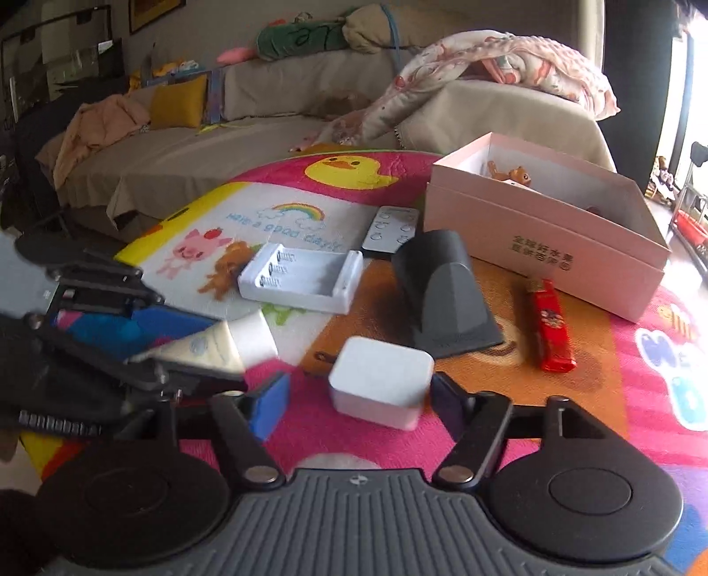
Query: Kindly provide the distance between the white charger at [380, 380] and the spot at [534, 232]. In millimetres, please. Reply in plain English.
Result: The 3D distance between the white charger at [380, 380] and the spot at [534, 232] comes to 165 millimetres.
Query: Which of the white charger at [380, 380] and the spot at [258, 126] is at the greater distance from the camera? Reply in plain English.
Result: Of the white charger at [380, 380] and the spot at [258, 126], the one sitting further away is the spot at [258, 126].
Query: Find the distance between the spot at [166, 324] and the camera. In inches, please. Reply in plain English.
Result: In camera coordinates, the spot at [166, 324] has a depth of 6.6 inches.
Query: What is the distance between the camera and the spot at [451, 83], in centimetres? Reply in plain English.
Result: The depth of the spot at [451, 83] is 42.0 centimetres.
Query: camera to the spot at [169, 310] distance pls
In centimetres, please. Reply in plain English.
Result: From where the picture was taken, the spot at [169, 310] is about 16.6 centimetres away.
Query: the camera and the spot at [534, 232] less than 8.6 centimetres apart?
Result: No
